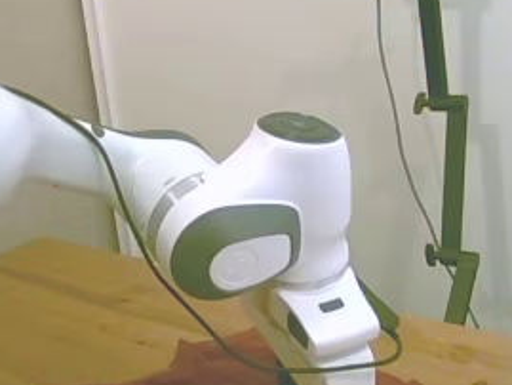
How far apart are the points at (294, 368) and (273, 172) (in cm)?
21.9
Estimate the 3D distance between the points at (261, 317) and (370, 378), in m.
0.15
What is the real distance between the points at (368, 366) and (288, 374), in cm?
12.8
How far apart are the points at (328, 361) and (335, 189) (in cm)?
14.2
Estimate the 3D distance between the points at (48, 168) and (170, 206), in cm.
10.4
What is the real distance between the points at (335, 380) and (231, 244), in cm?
15.6
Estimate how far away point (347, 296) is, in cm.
62.8
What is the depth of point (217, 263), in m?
0.56
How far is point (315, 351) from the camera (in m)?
0.60
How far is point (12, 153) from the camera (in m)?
0.47
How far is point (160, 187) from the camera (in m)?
0.61
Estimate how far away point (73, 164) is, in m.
0.61
